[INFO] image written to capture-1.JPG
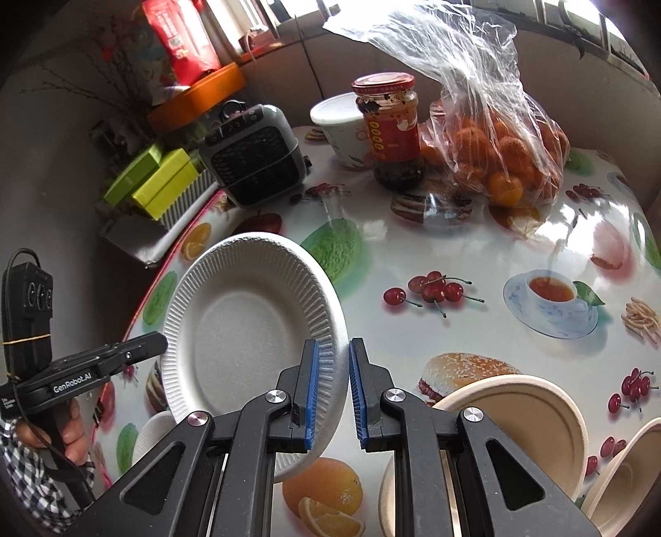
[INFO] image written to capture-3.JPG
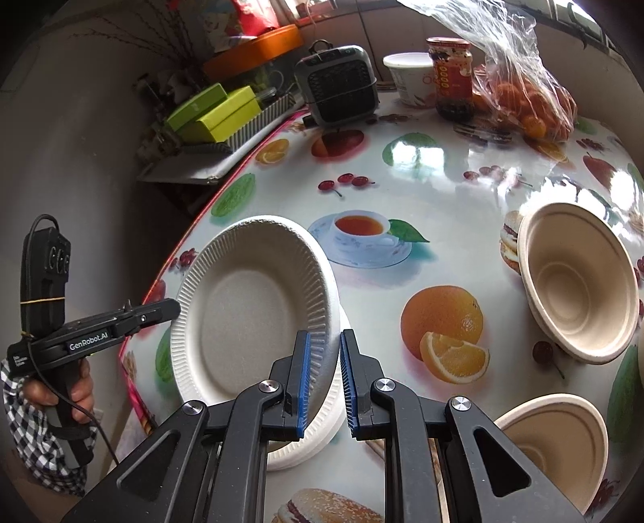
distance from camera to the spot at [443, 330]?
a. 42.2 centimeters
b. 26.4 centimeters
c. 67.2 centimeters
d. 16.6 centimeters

d. 16.6 centimeters

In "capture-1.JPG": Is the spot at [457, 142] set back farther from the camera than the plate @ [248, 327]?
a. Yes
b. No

a. Yes

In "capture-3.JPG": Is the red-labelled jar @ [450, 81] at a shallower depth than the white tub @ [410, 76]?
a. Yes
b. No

a. Yes

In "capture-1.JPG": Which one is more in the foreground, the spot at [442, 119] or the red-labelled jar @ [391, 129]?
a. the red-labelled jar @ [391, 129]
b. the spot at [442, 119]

a. the red-labelled jar @ [391, 129]

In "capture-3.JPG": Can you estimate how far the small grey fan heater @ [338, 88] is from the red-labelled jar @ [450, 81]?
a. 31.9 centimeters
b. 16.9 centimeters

b. 16.9 centimeters

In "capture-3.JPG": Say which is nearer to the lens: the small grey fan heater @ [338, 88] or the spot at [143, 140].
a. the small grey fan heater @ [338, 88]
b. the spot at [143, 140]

a. the small grey fan heater @ [338, 88]

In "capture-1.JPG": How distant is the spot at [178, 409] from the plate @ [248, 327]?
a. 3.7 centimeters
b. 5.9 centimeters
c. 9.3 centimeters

c. 9.3 centimeters

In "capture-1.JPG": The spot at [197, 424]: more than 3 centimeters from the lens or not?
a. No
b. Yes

b. Yes

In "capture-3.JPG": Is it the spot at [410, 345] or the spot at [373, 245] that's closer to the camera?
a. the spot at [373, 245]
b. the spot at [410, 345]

b. the spot at [410, 345]

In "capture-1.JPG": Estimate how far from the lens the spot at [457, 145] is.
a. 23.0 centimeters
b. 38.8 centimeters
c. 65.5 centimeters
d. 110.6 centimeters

a. 23.0 centimeters

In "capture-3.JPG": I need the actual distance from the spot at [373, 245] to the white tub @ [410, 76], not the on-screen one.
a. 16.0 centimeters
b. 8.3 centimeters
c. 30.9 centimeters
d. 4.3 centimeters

c. 30.9 centimeters

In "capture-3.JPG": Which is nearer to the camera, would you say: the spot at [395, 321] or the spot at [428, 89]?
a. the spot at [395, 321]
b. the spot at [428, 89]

a. the spot at [395, 321]

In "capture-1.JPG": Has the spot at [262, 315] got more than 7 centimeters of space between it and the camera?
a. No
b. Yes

b. Yes

